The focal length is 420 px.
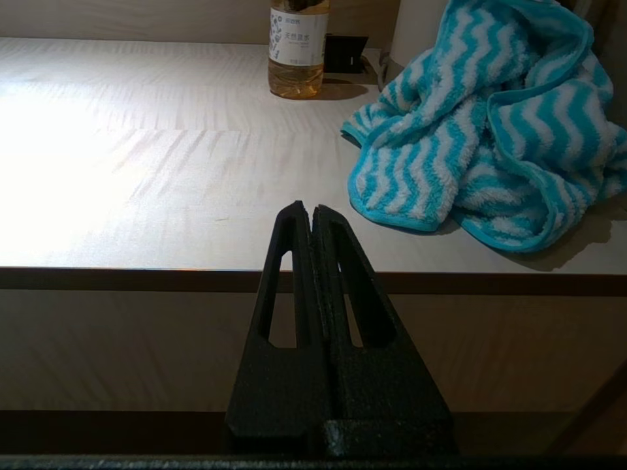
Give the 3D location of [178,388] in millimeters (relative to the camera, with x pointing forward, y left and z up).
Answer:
(340, 112, -128)

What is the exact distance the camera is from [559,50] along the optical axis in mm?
340

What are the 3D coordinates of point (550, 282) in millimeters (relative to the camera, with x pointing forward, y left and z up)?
(305, -165, -33)

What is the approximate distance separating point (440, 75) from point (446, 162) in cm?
7.5

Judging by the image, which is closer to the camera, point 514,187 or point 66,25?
point 514,187

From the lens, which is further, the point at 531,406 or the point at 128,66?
the point at 128,66

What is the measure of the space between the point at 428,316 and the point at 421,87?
193mm

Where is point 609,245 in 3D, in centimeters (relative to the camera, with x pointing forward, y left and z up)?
(33.5, -22.4, -0.8)

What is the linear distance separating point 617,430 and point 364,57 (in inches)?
22.80

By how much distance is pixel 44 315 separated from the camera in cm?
28.1

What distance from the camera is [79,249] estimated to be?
0.918ft

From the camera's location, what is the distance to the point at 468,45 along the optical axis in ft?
1.112

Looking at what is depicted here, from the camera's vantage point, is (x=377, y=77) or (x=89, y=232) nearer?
(x=89, y=232)

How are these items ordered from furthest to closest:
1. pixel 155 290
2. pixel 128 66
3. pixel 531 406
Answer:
pixel 128 66 → pixel 531 406 → pixel 155 290

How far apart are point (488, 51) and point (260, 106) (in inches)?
10.40

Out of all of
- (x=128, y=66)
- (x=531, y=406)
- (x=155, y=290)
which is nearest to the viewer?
(x=155, y=290)

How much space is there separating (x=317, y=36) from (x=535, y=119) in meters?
0.280

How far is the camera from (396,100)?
0.391 meters

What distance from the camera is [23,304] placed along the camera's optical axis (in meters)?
0.273

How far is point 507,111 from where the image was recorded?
1.039ft

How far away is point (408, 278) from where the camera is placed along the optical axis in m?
0.292

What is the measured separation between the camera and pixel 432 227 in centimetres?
32.2

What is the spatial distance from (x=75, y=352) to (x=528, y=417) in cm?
40.2
